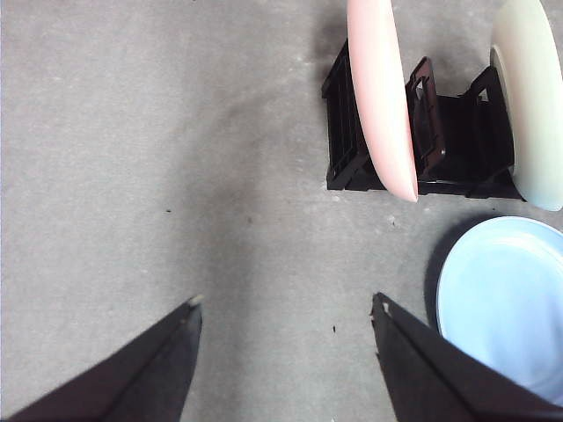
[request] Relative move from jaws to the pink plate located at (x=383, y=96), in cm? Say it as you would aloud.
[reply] Six centimetres to the right / five centimetres up / eighteen centimetres forward
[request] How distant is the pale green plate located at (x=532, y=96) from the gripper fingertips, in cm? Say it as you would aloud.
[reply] Twenty-eight centimetres
